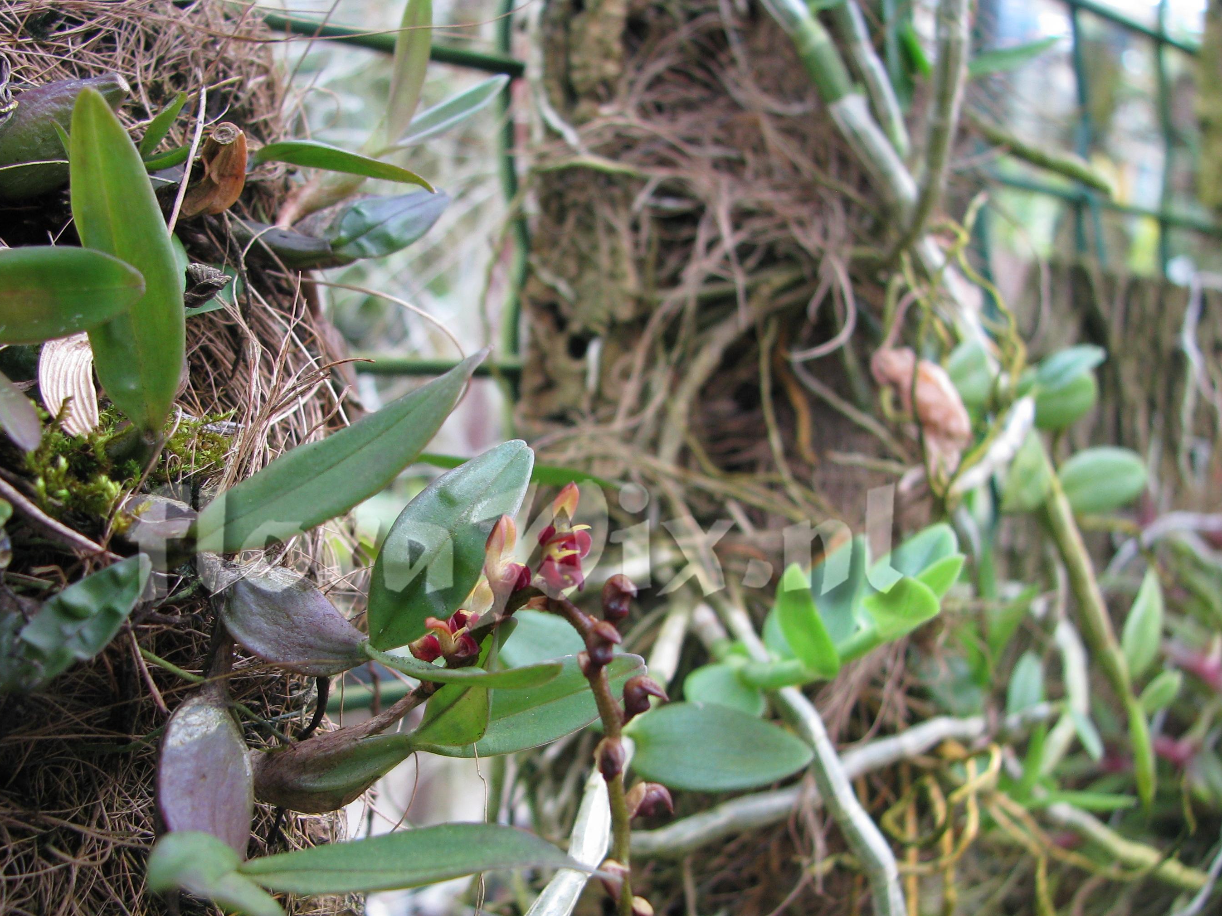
what length is the stem at [1099, 631]
A. 54 millimeters
B. 106 millimeters
C. 208 millimeters
Answer: B. 106 millimeters
Give the 3D distance separating the green leaf at [142, 246] and the green metal wire at [387, 45].
A. 340 millimeters
B. 188 millimeters
C. 104 millimeters
Answer: B. 188 millimeters
How long is the green leaf at [142, 246]?
A. 37 millimeters
B. 52 millimeters
Answer: B. 52 millimeters
What's the 3D distance the brown stem at [8, 493] to the stem at [1099, 631]?
A. 305 millimeters
B. 150 millimeters
Answer: A. 305 millimeters
